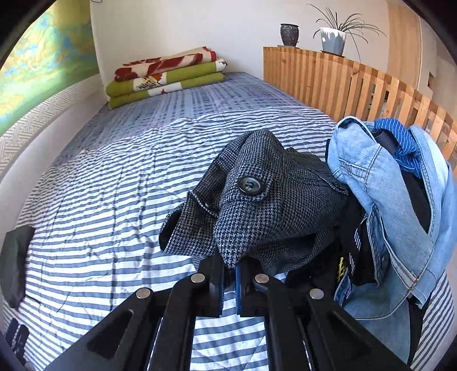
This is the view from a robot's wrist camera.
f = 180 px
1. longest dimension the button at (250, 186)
0.7 inches
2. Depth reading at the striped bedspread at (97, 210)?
12.3 inches
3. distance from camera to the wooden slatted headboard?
18.6 inches
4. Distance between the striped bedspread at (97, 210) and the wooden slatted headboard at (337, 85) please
33.2 inches
